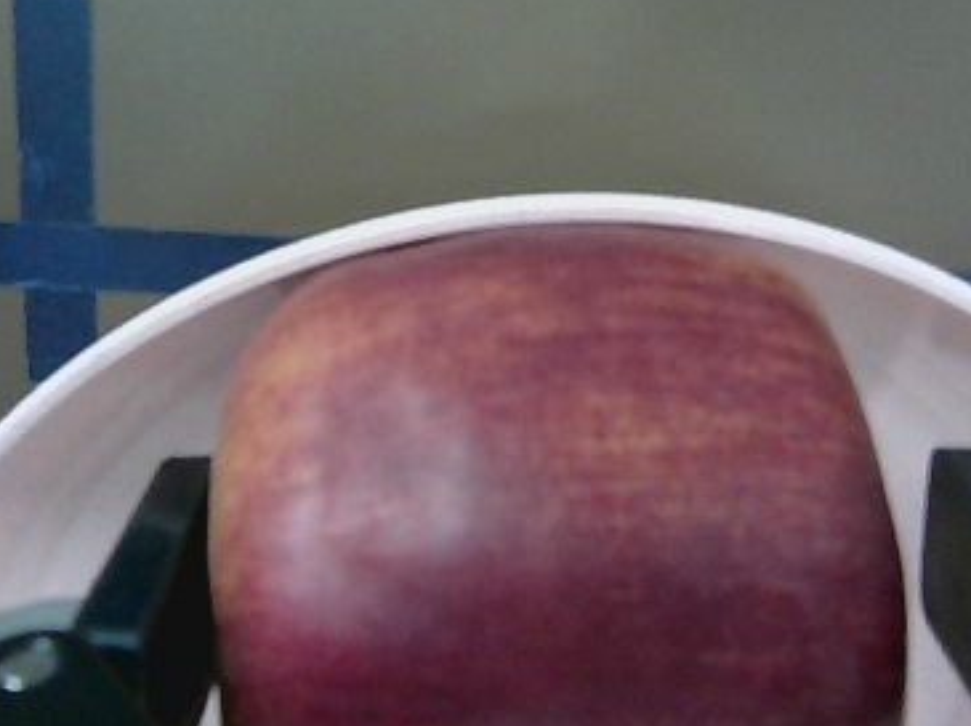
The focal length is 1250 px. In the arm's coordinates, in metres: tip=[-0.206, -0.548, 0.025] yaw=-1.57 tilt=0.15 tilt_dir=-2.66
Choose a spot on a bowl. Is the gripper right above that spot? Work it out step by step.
Bowl: pixel (951, 370)
Where the gripper would land: (574, 496)
Gap right in the picture ≈ 0.052 m
Gap up in the picture ≈ 0.011 m
Picture right, in the arm's axes = (cos(yaw), sin(yaw)) = (cos(-1.57), sin(-1.57)) = (0.001, -1.000)
Picture up, in the arm's axes = (-sin(yaw), cos(yaw)) = (1.000, 0.001)
Move = gap right × picture right + gap up × picture up = 0.052 × (0.001, -1.000) + 0.011 × (1.000, 0.001) = (0.011, -0.052) m
Goal = tip + move = (-0.206, -0.548) + (0.011, -0.052) = (-0.195, -0.600) m
Distance to move = √(0.011² + (-0.052)²) = 0.053 m
Lined up (within 0.02 m)? 0.053 ≥ 0.02, so no
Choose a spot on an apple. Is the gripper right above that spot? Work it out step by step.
Apple: pixel (554, 559)
Where the gripper would land: (574, 496)
Gap right in the picture ≈ -0.007 m
Gap up in the picture ≈ 0.024 m (measured in the arm's xy plane; from this camera angle, the point appears below the landing spot)
Picture right, in the arm's axes = (cos(yaw), sin(yaw)) = (cos(-1.57), sin(-1.57)) = (0.001, -1.000)
Picture up, in the arm's axes = (-sin(yaw), cos(yaw)) = (1.000, 0.001)
Move = gap right × picture right + gap up × picture up = -0.007 × (0.001, -1.000) + 0.024 × (1.000, 0.001) = (0.024, 0.007) m
Goal = tip + move = (-0.206, -0.548) + (0.024, 0.007) = (-0.182, -0.541) m
Distance to move = √(0.024² + 0.007²) = 0.025 m
Lined up (within 0.02 m)? 0.025 ≥ 0.02, so no
